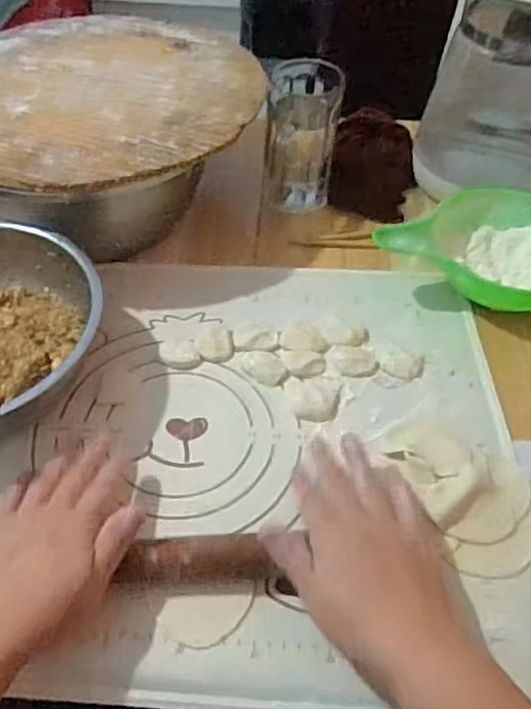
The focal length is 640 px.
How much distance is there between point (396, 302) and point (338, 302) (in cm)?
5.7

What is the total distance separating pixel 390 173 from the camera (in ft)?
2.428

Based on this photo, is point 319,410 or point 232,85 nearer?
point 319,410

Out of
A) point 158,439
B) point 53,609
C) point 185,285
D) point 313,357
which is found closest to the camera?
point 53,609

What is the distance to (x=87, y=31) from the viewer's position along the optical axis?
28.75 inches

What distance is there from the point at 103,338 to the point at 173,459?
0.147 metres

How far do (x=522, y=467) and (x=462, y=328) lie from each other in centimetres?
14.5

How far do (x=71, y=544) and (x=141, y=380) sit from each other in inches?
7.11

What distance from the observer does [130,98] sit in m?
0.617

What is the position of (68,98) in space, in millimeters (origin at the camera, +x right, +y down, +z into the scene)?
(-197, -255, 615)

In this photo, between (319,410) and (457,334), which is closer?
(319,410)

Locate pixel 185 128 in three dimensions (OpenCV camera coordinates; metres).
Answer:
(-0.075, -0.206, 0.577)

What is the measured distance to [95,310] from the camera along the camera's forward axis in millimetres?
494

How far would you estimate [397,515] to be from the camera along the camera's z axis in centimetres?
44.2

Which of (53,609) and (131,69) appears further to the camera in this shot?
(131,69)

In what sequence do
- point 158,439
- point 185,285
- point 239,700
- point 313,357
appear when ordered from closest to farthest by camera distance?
point 239,700 → point 158,439 → point 313,357 → point 185,285

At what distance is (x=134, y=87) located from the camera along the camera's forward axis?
0.633m

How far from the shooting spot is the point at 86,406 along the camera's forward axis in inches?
20.60

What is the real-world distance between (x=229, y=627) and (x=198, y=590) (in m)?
0.031

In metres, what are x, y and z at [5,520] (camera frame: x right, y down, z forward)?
(-0.169, 0.108, 0.403)

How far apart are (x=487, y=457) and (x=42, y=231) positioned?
413 millimetres

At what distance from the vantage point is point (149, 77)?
0.647 meters

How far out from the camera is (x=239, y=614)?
16.92 inches
